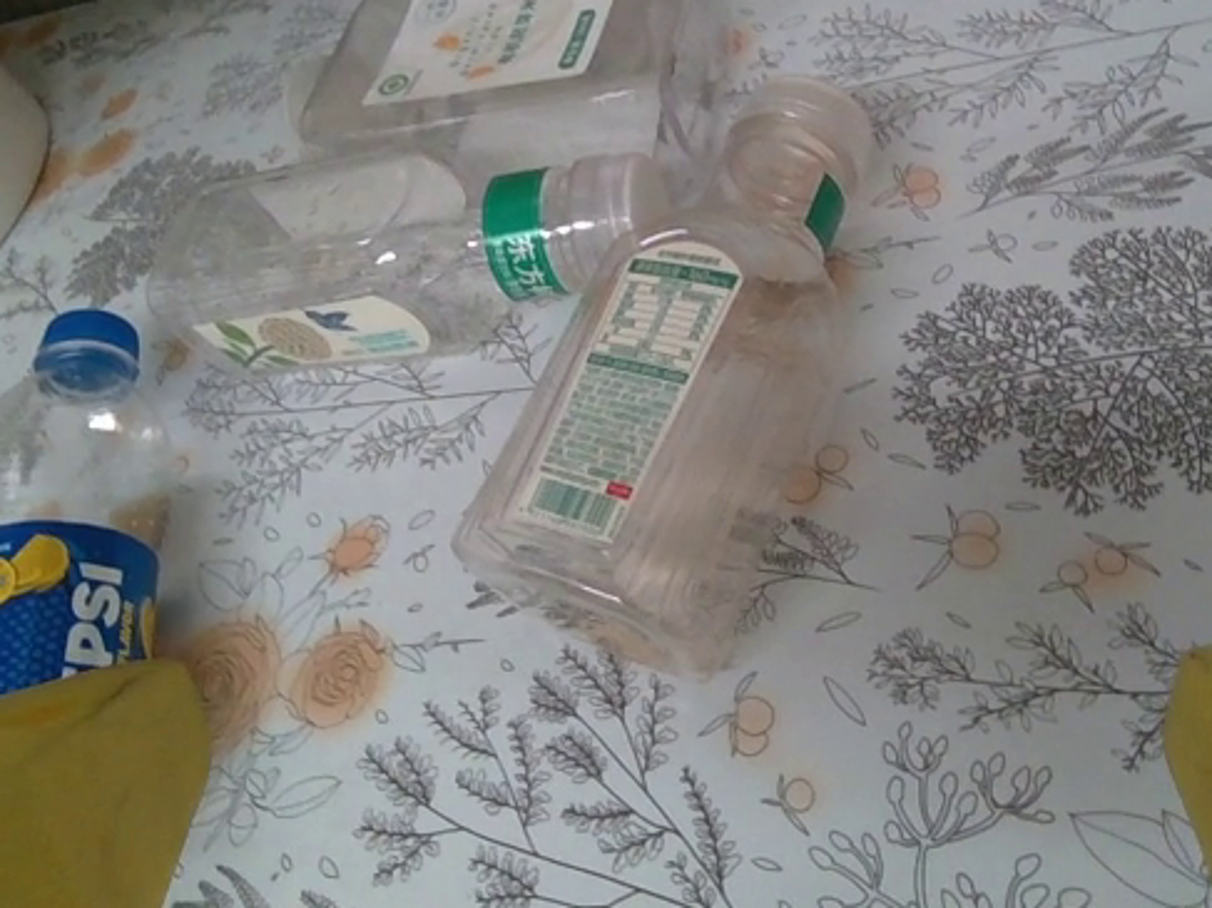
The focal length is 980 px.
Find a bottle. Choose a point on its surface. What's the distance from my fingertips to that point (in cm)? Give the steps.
Where the fingertips would meet: pixel (686, 700), depth: about 9.3 cm
Bottle: pixel (620, 518), depth: about 20.3 cm
Ahead = object depth - fingertip depth = 20.3 - 9.3 = 11.0 cm
Right of the fingertips: about -1.2 cm
Down from the fingertips: about 0.4 cm
Straight-line distance = sqrt(ahead^2 + right^2 + down^2) = sqrt(11.0^2 + (-1.2)^2 + 0.4^2) = 11.1 cm
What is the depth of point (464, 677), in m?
0.258
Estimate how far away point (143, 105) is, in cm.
48.9
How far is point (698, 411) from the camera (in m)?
0.216
